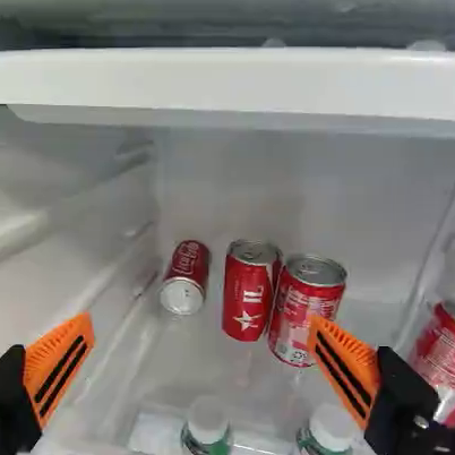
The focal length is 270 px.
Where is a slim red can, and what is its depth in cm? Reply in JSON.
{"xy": [250, 289], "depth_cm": 26.2}
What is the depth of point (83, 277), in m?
0.235
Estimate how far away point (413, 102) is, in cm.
7.3
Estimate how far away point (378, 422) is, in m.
0.111
